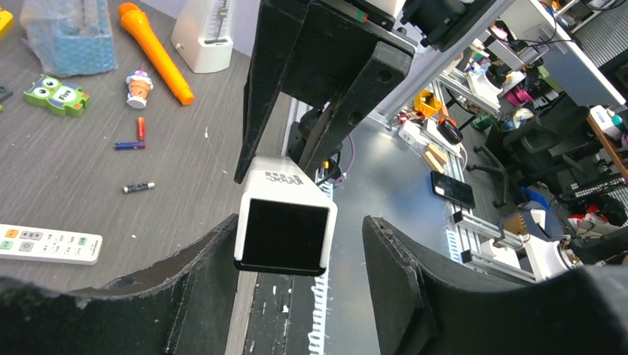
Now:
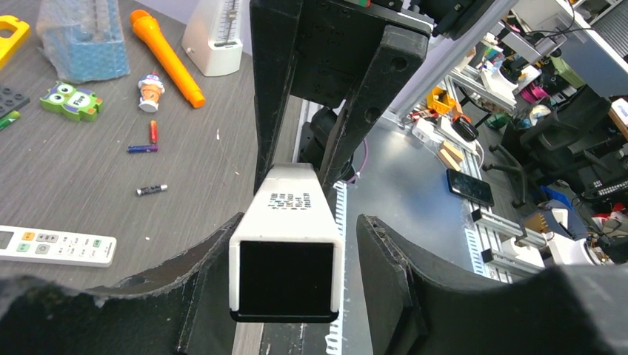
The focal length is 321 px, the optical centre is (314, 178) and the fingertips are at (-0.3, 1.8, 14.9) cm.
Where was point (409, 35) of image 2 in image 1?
[396, 52]
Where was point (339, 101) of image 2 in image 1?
[323, 103]
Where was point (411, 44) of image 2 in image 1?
[397, 60]
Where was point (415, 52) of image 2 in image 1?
[399, 68]
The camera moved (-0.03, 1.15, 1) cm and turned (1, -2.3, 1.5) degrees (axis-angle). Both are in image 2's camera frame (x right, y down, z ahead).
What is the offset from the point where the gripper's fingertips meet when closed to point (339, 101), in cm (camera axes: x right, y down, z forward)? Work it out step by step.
Same point in image 1: (323, 103)
Lens distortion: small
With the camera's turn undone = (323, 103) rotated by (-1, 2.3, -1.5) degrees = (334, 108)
Shift in y = 108 − 101 = 7 px, too small to triangulate
Depth ≈ 21.5 cm
Right of the camera = (x − centre x) × depth / focal length = (339 − 314) × 21.5 / 321 = 1.7 cm
Down from the camera = (y − centre y) × depth / focal length = (101 − 178) × 21.5 / 321 = -5.2 cm
Offset = (right, down, depth) − fingertips = (1.7, -5.2, 21.5) − (-0.3, 1.8, 14.9) = (2.0, -7.0, 6.6) cm
Would the fingertips close on that exact spot? no
